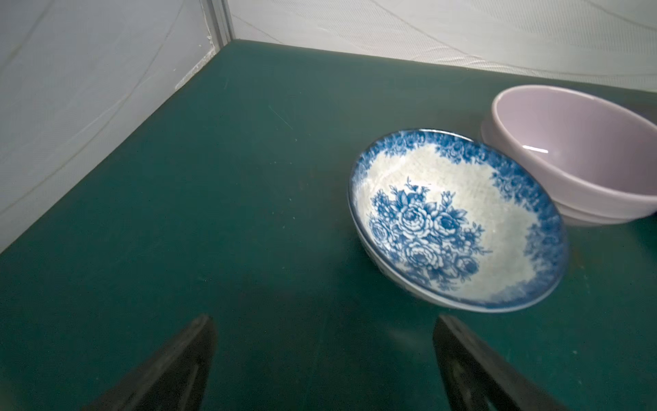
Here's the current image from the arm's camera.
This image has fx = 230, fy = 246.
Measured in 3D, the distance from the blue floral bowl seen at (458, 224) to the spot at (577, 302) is 8.6cm.
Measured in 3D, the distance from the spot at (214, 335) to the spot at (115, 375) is 8.0cm.
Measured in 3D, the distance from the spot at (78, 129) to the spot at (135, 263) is 18.4cm.
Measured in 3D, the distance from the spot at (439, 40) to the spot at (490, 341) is 38.7cm.
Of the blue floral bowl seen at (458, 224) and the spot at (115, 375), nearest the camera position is the spot at (115, 375).
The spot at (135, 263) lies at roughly 15.9cm from the camera.
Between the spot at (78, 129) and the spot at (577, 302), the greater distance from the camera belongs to the spot at (78, 129).
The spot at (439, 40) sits 35.5cm from the camera.
